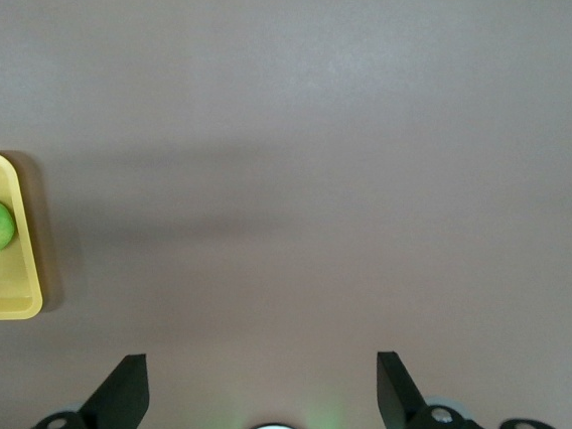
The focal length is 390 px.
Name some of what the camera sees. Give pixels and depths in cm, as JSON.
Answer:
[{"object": "tray", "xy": [5, 298], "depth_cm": 62.7}]

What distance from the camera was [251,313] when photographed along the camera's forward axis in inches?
25.60

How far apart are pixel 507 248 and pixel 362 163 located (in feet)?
0.927

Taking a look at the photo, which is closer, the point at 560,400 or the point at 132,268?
the point at 132,268

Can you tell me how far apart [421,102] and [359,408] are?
54.5cm

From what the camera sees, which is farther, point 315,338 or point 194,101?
point 315,338

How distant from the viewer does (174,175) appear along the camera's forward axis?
583 millimetres

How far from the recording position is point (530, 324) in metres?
0.671

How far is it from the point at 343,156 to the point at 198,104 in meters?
0.223

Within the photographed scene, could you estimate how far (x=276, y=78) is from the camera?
1.802ft

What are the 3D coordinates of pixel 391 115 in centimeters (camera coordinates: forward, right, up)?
(56.7, 15.3, 14.4)

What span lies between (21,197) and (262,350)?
17.39 inches

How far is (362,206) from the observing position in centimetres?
60.4

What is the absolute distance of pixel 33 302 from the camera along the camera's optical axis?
602 mm

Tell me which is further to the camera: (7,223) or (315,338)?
(315,338)

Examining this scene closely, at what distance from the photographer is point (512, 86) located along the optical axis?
559 mm

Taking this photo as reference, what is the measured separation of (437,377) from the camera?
696 millimetres

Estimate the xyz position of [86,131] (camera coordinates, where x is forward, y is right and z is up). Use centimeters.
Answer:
(56.3, -28.9, 12.0)
